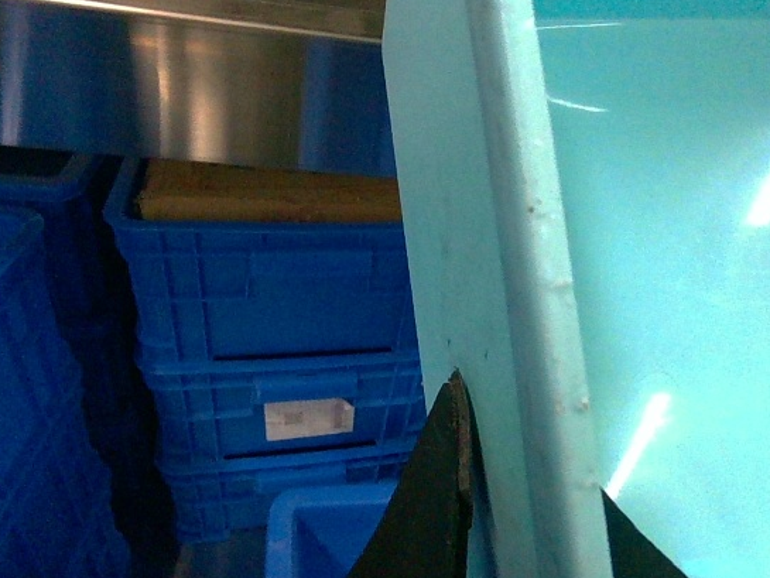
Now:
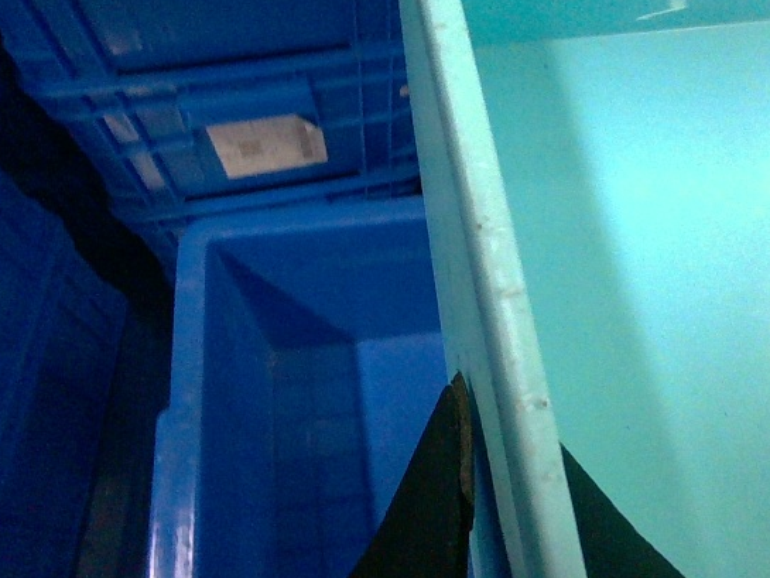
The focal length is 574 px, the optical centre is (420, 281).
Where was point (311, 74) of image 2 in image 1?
[360, 368]
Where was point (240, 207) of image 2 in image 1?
[271, 466]
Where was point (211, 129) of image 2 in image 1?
[268, 404]
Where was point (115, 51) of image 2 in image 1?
[218, 344]
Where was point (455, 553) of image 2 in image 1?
on the gripper
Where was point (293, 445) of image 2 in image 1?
out of view
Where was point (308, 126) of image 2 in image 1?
[346, 405]
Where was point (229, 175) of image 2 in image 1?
[268, 439]
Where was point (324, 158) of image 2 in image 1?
[350, 429]
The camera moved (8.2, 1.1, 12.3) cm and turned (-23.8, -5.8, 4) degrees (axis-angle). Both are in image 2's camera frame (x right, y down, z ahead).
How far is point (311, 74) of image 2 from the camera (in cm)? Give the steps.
In image 1: (360, 368)
Lens distortion: small
Corrected for the turn = (360, 368) rotated by (23.8, 5.8, -4) degrees = (416, 127)
Shift in x = 416 - 311 = 105 px
Pixels from centre = 416 - 420 = -4 px
Depth = (focal length * move right - pixels from centre * move ahead) / shift = (574 * 8.2 - (-4) * 12.3) / 105 = (4706.8 - (-49.2)) / 105 = 4756 / 105 = 45.3 cm
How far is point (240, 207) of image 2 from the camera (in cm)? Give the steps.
In image 1: (271, 466)
Lens distortion: small
Corrected for the turn = (271, 466) rotated by (23.8, 5.8, -4) degrees = (342, 227)
Shift in x = 342 - 240 = 102 px
Pixels from centre = 342 - 420 = -78 px
Depth = (focal length * move right - pixels from centre * move ahead) / shift = (574 * 8.2 - (-78) * 12.3) / 102 = (4706.8 - (-959.4)) / 102 = 5666.2 / 102 = 55.6 cm
